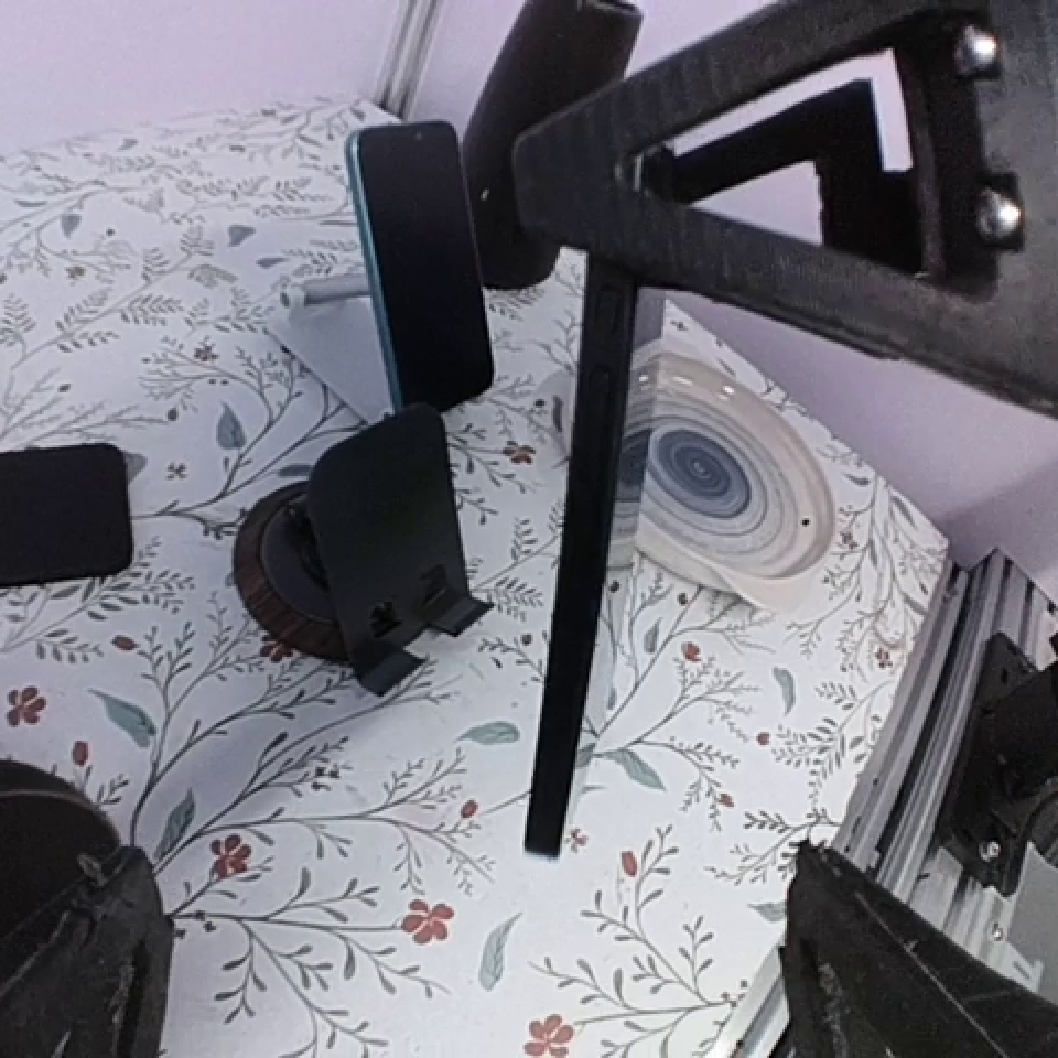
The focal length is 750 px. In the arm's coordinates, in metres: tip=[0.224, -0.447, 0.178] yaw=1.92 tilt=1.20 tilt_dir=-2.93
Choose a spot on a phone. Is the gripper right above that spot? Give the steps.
Phone: pixel (404, 166)
Where the gripper would land: (314, 993)
Error right in the image ≈ -0.021 m (as if seen from straight overhead; perspective puts the point's pixel right of the landing spot)
Error up in the image ≈ 0.315 m
Image right, in the arm's axes = (cos(yaw), sin(yaw)) = (cos(1.92), sin(1.92)) = (-0.342, 0.940)
Image up, in the arm's axes = (-sin(yaw), cos(yaw)) = (-0.940, -0.342)
Move = error right · image right + error up · image up = -0.021 · (-0.342, 0.940) + 0.315 · (-0.940, -0.342) = (-0.289, -0.127) m
New position = tip + move = (0.224, -0.447) + (-0.289, -0.127) = (-0.065, -0.574) m
Distance to move = √((-0.289)² + (-0.127)²) = 0.316 m
Lined up (within 0.02 m)? 0.316 ≥ 0.02, so no
